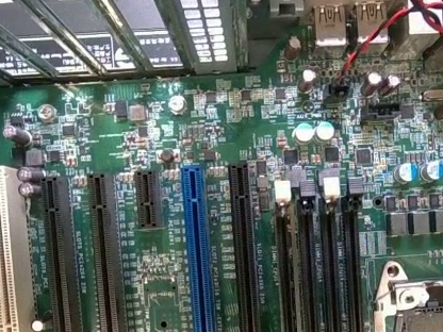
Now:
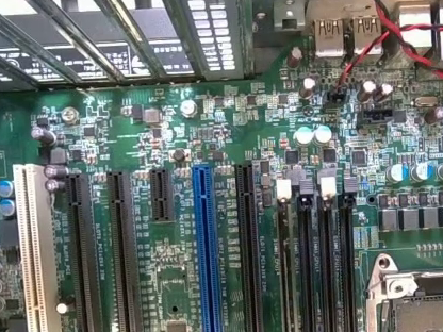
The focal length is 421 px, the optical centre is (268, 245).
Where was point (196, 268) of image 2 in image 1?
[187, 279]
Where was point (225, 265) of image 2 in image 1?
[219, 275]
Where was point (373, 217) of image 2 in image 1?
[380, 221]
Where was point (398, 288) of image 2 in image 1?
[409, 299]
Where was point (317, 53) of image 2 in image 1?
[318, 42]
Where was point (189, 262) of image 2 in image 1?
[179, 272]
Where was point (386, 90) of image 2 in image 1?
[392, 83]
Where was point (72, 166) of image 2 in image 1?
[50, 169]
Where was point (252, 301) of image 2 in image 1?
[249, 315]
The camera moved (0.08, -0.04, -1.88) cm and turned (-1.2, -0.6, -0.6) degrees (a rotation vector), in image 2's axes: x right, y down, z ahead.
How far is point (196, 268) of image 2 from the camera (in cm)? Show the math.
Match in image 1: (187, 279)
Lens distortion: small
Corrected for the turn = (187, 279) rotated by (1.2, 0.6, 0.6) degrees = (191, 269)
Parallax in x = 191 - 196 = -5 px, too small to triangulate
Depth by eye ≈ 21.4 cm
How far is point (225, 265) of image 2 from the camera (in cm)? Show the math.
Match in image 1: (219, 275)
Lens distortion: small
Corrected for the turn = (219, 275) rotated by (1.2, 0.6, 0.6) degrees = (223, 266)
Parallax in x = 223 - 225 = -2 px, too small to triangulate
Depth by eye ≈ 21.4 cm
